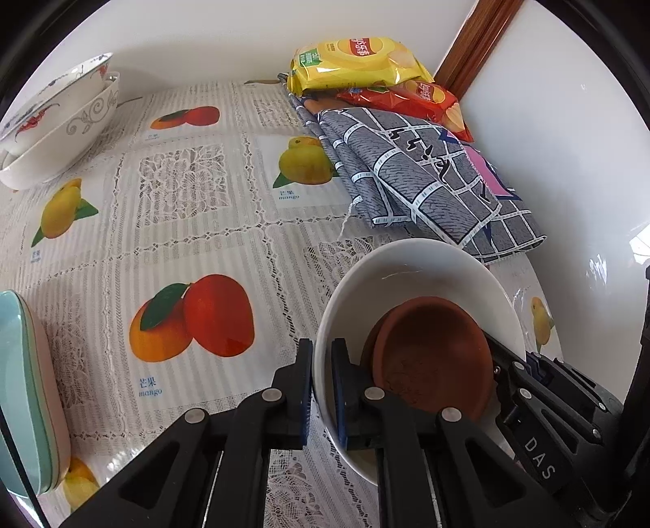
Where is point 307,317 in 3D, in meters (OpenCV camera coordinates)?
(-0.008, 0.021, 0.156)

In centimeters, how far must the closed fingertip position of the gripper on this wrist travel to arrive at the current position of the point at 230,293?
6.6

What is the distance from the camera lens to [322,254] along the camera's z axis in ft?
0.585

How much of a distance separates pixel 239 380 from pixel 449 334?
0.118 metres

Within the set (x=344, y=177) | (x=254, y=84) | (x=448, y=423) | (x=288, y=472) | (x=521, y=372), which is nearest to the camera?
(x=448, y=423)

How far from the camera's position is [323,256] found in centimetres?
17.8

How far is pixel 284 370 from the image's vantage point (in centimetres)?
9.1

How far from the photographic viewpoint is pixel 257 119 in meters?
0.232

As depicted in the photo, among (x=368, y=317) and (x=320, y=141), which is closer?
(x=368, y=317)

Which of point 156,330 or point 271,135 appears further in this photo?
point 271,135

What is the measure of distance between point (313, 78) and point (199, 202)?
212 millimetres

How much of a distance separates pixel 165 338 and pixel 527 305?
0.361 metres

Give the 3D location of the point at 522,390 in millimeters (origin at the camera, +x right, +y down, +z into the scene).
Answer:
(86, 46, 73)

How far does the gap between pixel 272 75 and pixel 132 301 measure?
0.383m

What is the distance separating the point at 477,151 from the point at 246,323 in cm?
37.6

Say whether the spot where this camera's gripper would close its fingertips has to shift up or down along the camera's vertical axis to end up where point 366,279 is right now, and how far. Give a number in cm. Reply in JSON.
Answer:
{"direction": "up", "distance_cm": 3.6}

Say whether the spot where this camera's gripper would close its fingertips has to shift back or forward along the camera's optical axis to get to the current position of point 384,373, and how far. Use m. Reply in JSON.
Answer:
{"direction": "back", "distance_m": 0.021}

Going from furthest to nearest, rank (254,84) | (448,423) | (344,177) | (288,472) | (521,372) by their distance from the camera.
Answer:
1. (254,84)
2. (344,177)
3. (288,472)
4. (521,372)
5. (448,423)

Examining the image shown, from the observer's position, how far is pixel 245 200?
0.590 ft

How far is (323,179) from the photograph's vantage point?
211 mm

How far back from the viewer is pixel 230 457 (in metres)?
0.049

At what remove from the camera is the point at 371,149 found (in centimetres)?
17.1

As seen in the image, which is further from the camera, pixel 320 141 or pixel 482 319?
pixel 320 141

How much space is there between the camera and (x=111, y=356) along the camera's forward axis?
109 mm

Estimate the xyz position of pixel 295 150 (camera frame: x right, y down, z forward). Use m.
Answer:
(-0.024, -0.125, 0.213)

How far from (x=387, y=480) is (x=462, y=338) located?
0.093 metres

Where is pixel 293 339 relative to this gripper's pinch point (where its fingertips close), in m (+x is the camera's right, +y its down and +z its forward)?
(-0.016, -0.001, 0.018)
